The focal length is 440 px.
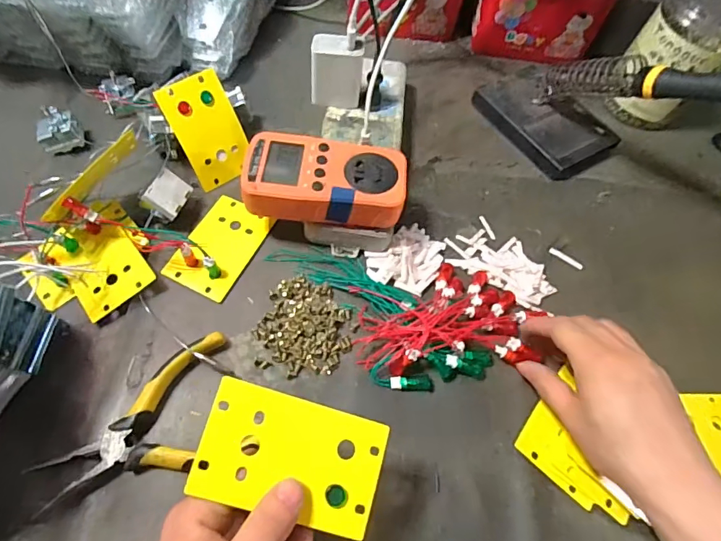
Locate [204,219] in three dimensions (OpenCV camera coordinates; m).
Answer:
(-0.141, -0.045, 0.385)

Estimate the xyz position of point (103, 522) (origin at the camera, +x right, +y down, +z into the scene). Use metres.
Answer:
(-0.165, 0.162, 0.265)

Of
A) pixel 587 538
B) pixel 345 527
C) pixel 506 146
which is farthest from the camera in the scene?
pixel 506 146

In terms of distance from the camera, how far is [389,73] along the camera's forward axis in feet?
1.563

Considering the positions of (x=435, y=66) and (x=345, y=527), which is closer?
(x=345, y=527)

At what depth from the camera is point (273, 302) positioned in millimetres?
356

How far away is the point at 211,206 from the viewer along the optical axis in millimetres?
396

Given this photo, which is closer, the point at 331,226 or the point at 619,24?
the point at 331,226

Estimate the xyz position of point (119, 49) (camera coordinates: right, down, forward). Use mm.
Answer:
(-256, -234, 446)

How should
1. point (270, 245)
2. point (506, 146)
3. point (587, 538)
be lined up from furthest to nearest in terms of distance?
point (506, 146)
point (270, 245)
point (587, 538)

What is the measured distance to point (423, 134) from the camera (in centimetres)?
47.9

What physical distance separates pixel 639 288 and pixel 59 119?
21.46 inches

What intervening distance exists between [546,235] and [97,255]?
0.398 meters

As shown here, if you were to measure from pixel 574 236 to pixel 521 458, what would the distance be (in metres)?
0.215

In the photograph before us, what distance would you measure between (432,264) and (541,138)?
0.659 ft

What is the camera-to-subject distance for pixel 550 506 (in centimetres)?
31.2

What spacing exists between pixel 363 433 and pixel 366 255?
180mm

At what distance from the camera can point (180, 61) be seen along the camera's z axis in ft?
1.511

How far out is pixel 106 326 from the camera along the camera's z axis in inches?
13.03

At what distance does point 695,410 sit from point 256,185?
1.221ft

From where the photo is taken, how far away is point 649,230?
0.451m

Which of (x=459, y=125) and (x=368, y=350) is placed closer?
(x=368, y=350)

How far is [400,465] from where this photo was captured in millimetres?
307
